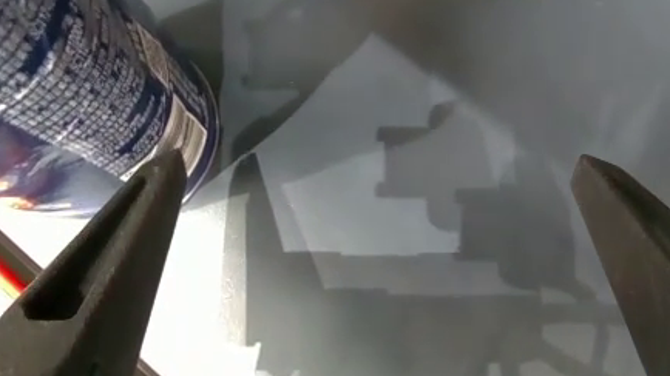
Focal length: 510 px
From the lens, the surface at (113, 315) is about 8 cm away.
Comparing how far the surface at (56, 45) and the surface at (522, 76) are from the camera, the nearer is the surface at (56, 45).
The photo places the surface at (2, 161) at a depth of 9 cm.
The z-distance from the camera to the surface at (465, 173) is 18 cm.
